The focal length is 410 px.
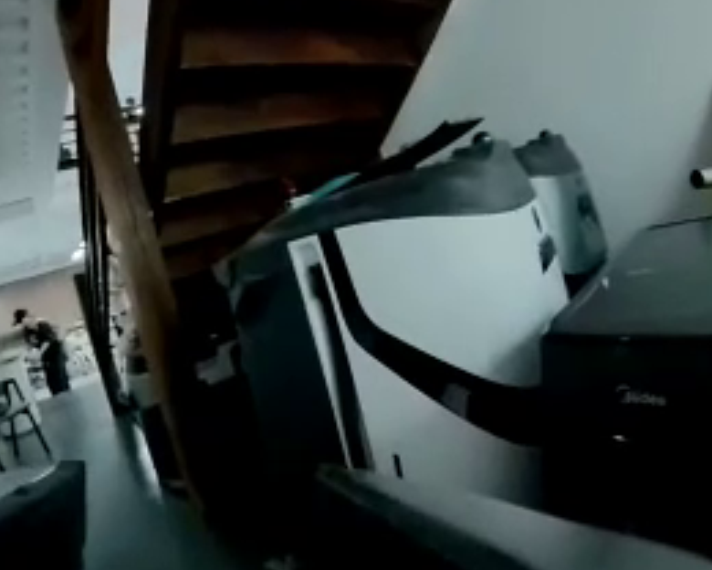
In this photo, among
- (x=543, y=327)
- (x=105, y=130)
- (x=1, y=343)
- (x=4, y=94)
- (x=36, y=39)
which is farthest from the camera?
(x=1, y=343)

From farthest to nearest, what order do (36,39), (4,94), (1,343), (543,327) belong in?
(1,343), (4,94), (36,39), (543,327)

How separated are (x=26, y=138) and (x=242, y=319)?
312.2 cm

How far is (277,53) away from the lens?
4.341 ft

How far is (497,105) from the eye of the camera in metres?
1.75

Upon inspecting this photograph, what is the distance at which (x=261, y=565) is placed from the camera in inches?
54.98

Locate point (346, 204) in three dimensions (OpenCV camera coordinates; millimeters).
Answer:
(-14, -146, 765)

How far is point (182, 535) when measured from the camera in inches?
61.48

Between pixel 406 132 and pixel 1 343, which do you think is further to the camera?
pixel 1 343

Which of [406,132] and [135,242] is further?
[406,132]

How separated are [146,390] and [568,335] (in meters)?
1.80

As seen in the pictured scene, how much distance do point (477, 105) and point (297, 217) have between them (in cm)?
132.9

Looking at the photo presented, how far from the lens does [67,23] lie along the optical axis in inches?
49.34

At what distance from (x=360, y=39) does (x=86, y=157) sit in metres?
1.40

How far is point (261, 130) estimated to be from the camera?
152.6 centimetres

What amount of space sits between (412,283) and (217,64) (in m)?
0.96

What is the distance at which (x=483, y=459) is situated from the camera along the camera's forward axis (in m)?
0.71

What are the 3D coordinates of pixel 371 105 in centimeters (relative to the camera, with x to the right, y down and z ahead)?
(10.7, -84.3, 194.4)

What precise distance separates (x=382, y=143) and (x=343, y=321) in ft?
5.25

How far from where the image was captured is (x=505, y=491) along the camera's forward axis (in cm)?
70.6

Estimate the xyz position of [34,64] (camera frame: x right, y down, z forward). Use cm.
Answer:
(-182.6, -137.9, 176.0)

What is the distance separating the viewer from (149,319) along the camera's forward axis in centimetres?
143.3

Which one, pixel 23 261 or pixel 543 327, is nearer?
pixel 543 327
